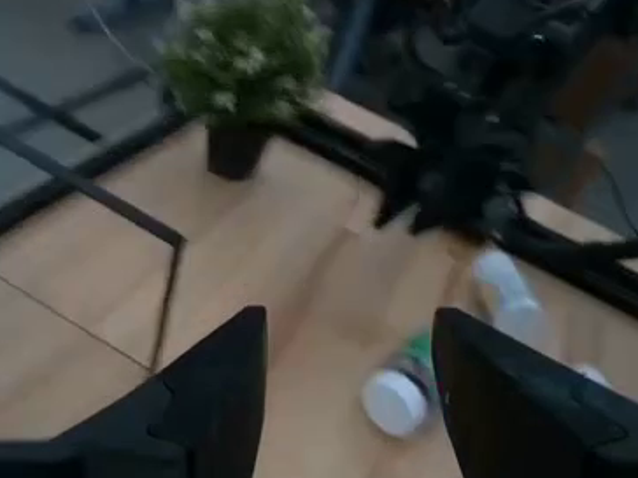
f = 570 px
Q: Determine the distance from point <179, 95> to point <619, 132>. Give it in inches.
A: The distance is about 148.9 in.
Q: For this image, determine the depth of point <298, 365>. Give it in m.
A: 0.506 m.
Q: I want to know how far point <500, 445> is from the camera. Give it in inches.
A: It's about 3.1 in away.
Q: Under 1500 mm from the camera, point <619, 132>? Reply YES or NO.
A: NO.
